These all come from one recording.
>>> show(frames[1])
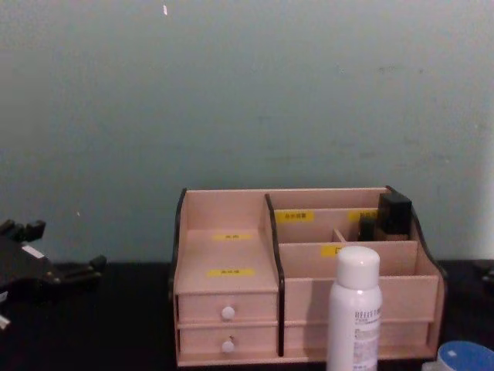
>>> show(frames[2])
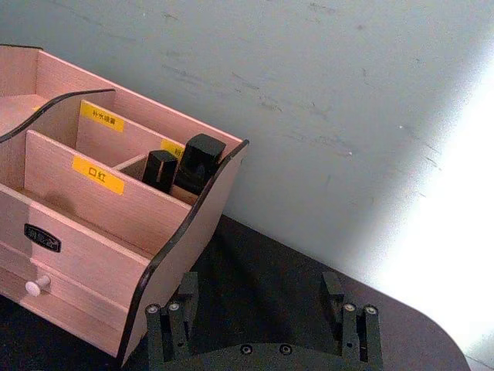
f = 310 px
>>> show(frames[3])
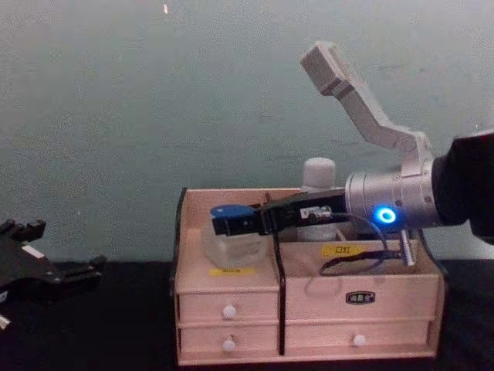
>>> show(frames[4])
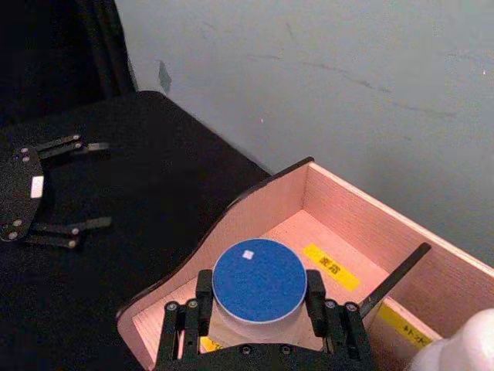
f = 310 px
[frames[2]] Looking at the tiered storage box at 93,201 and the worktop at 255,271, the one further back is the worktop.
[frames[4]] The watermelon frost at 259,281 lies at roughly 15 centimeters from the camera.
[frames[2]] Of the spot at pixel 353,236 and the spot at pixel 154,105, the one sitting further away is the spot at pixel 353,236.
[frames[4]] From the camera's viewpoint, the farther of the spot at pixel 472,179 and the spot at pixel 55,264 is the spot at pixel 55,264.
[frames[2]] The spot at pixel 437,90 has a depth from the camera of 33 centimeters.
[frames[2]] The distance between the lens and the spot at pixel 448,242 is 38 centimeters.
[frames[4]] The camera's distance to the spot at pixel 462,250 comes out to 27 centimeters.
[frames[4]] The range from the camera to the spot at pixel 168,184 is 46 centimeters.
